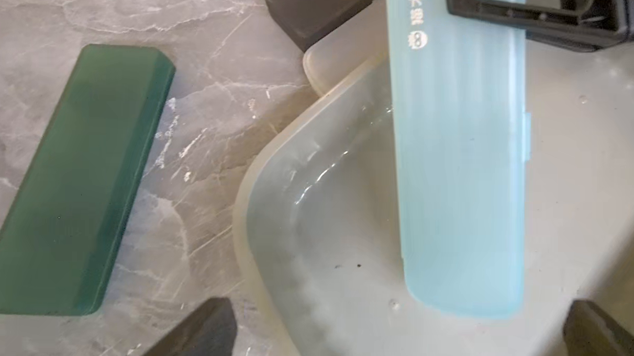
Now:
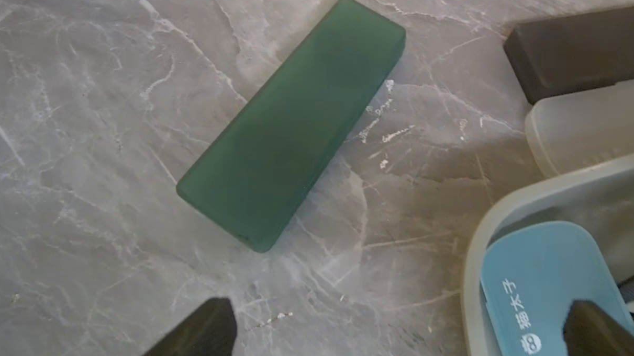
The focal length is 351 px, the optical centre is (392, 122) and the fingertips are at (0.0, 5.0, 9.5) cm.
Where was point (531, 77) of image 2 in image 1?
[293, 34]
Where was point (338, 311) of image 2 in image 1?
[182, 318]
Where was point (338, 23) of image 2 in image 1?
[87, 74]
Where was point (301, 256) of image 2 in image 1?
[133, 295]
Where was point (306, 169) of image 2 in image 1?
[100, 221]
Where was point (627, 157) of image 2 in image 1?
[358, 69]
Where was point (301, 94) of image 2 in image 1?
[71, 158]
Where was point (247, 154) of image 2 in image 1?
[34, 240]
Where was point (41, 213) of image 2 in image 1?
out of view
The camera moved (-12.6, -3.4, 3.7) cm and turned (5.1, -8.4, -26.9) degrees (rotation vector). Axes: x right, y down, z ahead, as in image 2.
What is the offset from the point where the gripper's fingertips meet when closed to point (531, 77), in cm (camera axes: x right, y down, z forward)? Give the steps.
In image 1: (293, 34)
Lens distortion: small
Corrected for the turn = (293, 34) rotated by (-5.1, 8.4, 26.9) degrees = (387, 45)
Shift in x = 387 - 531 = -144 px
Pixels from centre = 387 - 392 = -5 px
Depth = (focal length * move right - pixels from centre * move ahead) / shift = (351 * (-12.6) - (-5) * 3.7) / (-144) = (-4422.6 - (-18.5)) / (-144) = -4404.1 / (-144) = 30.6 cm
Right of the camera ≈ 12.1 cm
Down from the camera ≈ -3.6 cm
From the fingertips = (right, down, depth) - fingertips = (12.1, -3.6, 30.6) - (0.0, 5.0, 9.5) = (12.1, -8.6, 21.1) cm
Between the fingers? no
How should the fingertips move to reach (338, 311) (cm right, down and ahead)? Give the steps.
In image 1: (182, 318)
Lens distortion: small
Corrected for the turn = (182, 318) rotated by (-5.1, 8.4, 26.9) degrees = (171, 238)
Shift in x = 171 - 338 = -167 px
Pixels from centre = 171 - 392 = -221 px
Depth = (focal length * move right - pixels from centre * move ahead) / shift = (351 * (-12.6) - (-221) * 3.7) / (-167) = (-4422.6 - (-817.7)) / (-167) = -3604.9 / (-167) = 21.6 cm
Right of the camera ≈ -3.3 cm
Down from the camera ≈ 11.0 cm
From the fingertips = (right, down, depth) - fingertips = (-3.3, 11.0, 21.6) - (0.0, 5.0, 9.5) = (-3.3, 6.0, 12.1) cm
Between the fingers? no
